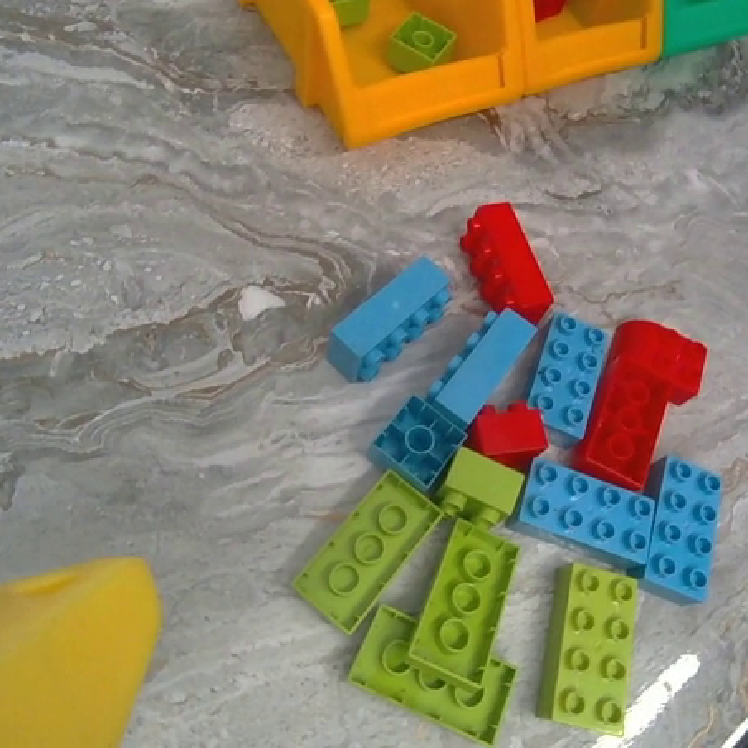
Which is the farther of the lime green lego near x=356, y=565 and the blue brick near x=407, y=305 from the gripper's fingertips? blue brick
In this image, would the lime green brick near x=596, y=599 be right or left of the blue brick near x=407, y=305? right
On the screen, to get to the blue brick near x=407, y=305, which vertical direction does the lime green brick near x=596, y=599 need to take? up
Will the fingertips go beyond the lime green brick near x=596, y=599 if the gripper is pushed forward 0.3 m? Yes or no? Yes.
